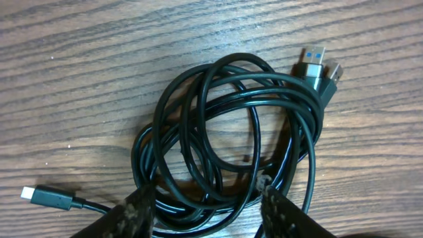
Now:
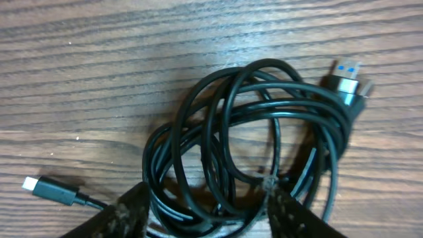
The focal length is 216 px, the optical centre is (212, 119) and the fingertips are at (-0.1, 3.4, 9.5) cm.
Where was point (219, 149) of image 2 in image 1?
[201, 143]
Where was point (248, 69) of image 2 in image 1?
[217, 64]
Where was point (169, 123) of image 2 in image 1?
[150, 124]
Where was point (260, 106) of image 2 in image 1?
[232, 98]
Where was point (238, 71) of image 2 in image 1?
[207, 68]
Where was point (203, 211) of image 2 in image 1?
[193, 201]
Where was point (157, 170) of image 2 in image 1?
[147, 169]
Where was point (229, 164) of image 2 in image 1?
[212, 157]
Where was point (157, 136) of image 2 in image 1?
[142, 136]
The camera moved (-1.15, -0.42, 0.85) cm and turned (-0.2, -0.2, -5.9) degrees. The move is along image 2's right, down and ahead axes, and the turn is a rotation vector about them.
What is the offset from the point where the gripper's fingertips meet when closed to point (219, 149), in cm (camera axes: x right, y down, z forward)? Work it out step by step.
Match in image 1: (201, 143)
Lens distortion: small, but the parallax is too slight for a reliable depth
Depth by eye ≈ 12.9 cm
Right of the camera = (x - centre x) · depth / focal length = (219 - 212) · 12.9 / 216 = 0.4 cm
Down from the camera = (y - centre y) · depth / focal length = (149 - 119) · 12.9 / 216 = 1.8 cm
From the fingertips = (right, down, depth) - fingertips = (0.4, 1.8, 12.9) - (-0.1, 3.4, 9.5) = (0.5, -1.6, 3.4) cm
Is that point where the fingertips would close? no
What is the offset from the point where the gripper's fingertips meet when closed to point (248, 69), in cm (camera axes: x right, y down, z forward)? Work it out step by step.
Match in image 1: (217, 64)
Lens distortion: small
Corrected for the turn = (217, 64) rotated by (0.2, 0.2, 5.9) degrees = (223, 64)
Shift in x = 223 - 248 = -25 px
Pixels from centre = 223 - 212 = 11 px
Depth = (focal length · move right - pixels from centre · move ahead) / shift = (216 · (-1.15) - 11 · 0.85) / (-25) = (-248.4 - 9.35) / (-25) = -257.75 / (-25) = 10.3 cm
Right of the camera = (x - centre x) · depth / focal length = (248 - 212) · 10.3 / 216 = 1.7 cm
Down from the camera = (y - centre y) · depth / focal length = (69 - 119) · 10.3 / 216 = -2.4 cm
From the fingertips = (right, down, depth) - fingertips = (1.7, -2.4, 10.3) - (-0.1, 3.4, 9.5) = (1.8, -5.8, 0.8) cm
Is that point where the fingertips would close? no
